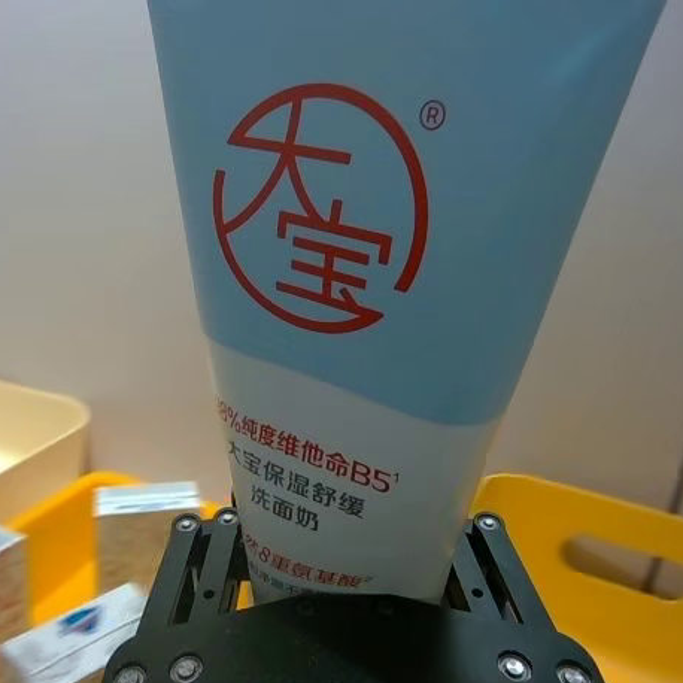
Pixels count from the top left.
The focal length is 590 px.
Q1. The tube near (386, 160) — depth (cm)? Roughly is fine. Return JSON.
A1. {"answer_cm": 7}

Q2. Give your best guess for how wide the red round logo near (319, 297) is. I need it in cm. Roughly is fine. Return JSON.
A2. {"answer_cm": 3}

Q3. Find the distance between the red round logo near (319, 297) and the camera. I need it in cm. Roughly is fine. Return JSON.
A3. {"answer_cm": 9}

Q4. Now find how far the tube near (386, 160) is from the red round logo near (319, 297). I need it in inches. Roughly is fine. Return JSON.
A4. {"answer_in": 1}

